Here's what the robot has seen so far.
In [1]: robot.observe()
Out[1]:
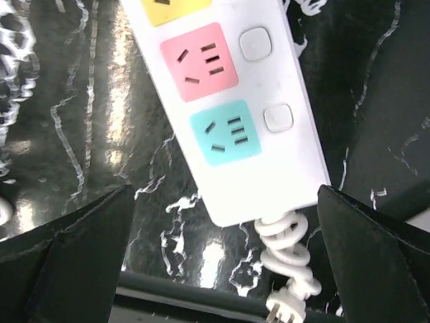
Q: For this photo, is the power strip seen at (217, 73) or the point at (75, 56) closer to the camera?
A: the power strip seen at (217, 73)
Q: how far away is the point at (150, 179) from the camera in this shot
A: 0.239 m
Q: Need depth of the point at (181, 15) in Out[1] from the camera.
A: 0.161 m
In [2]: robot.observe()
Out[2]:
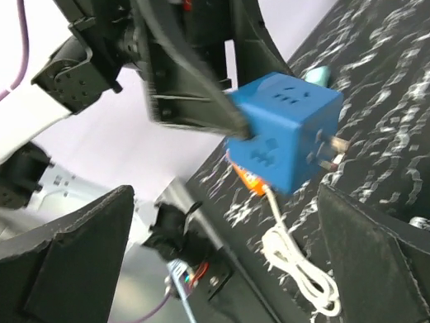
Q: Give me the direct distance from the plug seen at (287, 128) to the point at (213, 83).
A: 0.059 m
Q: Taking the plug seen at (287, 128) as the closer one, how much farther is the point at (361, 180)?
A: 0.311 m
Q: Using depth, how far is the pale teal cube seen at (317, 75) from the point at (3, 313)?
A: 0.708 m
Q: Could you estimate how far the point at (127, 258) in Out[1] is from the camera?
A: 0.273 m
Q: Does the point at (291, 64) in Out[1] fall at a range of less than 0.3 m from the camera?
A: yes
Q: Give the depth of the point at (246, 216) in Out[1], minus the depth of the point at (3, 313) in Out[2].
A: 0.139 m
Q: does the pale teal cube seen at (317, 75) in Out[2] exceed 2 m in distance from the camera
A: no
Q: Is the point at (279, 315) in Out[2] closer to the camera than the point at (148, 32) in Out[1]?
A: no
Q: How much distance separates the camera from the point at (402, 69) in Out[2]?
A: 0.562 m
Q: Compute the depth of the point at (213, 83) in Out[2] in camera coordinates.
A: 0.215 m
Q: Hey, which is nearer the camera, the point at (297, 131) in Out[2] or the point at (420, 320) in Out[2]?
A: the point at (420, 320) in Out[2]
